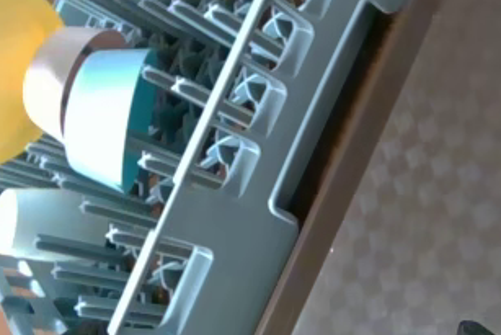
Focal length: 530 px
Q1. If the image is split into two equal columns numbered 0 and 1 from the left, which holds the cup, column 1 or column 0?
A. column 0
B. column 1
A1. A. column 0

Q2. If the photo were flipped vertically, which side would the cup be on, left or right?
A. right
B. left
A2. B. left

